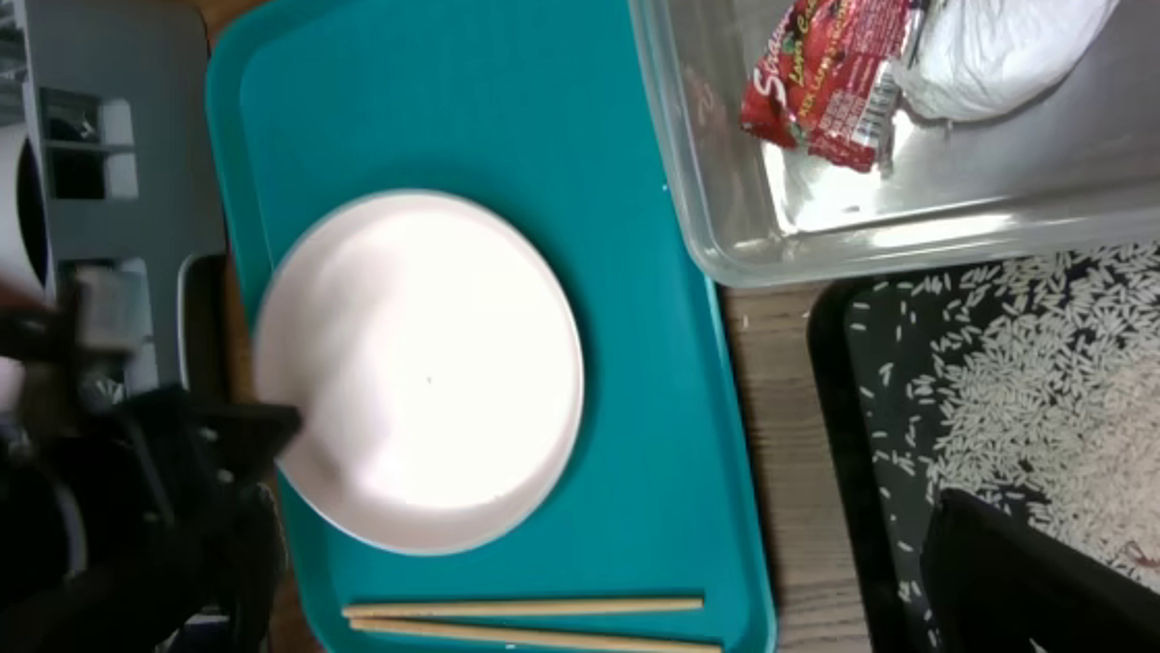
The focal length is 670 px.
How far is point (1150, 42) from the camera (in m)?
0.243
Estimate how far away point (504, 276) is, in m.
0.364
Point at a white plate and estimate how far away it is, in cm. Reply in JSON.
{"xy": [419, 345], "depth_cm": 39.0}
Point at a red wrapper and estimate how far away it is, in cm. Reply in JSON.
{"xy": [823, 92], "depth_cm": 27.0}
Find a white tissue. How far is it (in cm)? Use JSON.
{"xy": [1011, 32], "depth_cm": 22.6}
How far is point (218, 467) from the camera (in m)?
0.310
